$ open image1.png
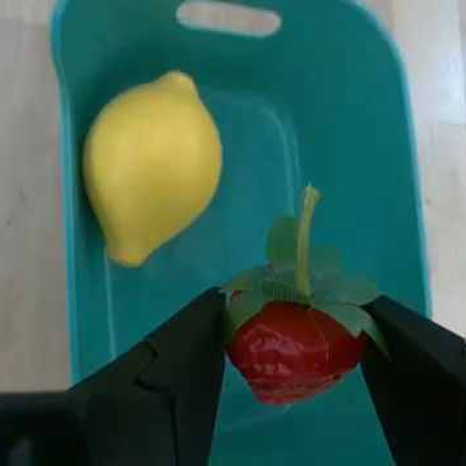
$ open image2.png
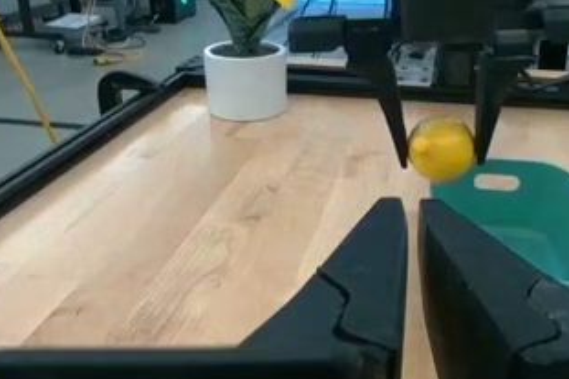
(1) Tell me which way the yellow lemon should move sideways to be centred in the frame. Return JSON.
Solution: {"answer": "left"}
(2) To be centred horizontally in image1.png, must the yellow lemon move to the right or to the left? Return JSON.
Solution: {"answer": "right"}
